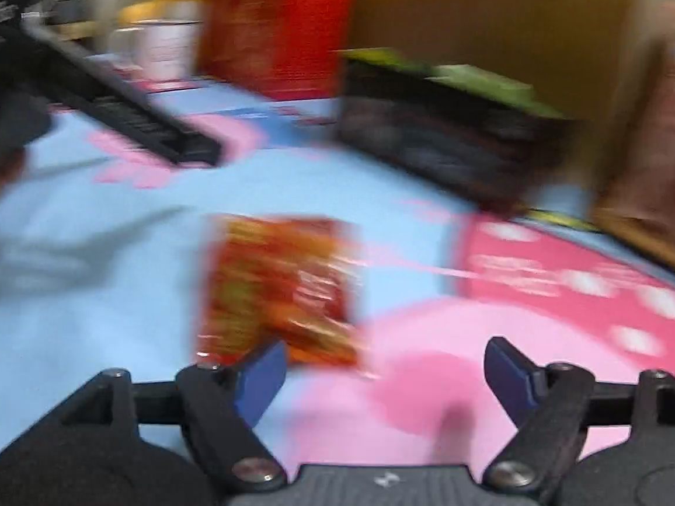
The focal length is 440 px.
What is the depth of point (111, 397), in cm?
7.4
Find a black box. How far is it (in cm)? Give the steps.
Location: (452, 140)
Edge pixels: (432, 184), (463, 90)
Span in pixels = √((463 - 432)² + (184 - 90)²) = 99 px
Physical span ≈ 8.0 cm
Depth = focal length × physical span / span in pixels = 440 × 8.0 / 99 = 35.6 cm
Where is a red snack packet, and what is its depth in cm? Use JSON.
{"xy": [278, 288], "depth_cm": 15.7}
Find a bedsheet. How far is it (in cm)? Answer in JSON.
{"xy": [73, 288], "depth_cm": 16.8}
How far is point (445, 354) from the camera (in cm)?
18.3
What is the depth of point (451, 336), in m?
0.194
